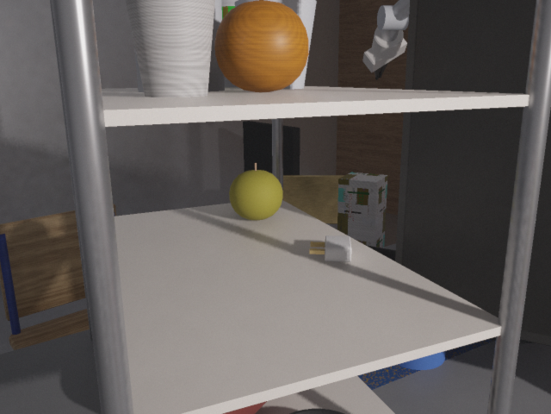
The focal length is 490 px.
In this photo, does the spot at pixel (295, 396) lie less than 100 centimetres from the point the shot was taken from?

Yes.

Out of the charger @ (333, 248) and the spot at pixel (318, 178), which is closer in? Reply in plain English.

The closer one is the charger @ (333, 248).

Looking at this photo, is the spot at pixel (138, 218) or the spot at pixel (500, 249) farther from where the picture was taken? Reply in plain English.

Probably the spot at pixel (138, 218).

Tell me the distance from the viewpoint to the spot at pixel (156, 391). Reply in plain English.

Estimated at 30.6 centimetres.

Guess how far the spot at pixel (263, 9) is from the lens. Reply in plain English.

Somewhere near 39.4 centimetres.

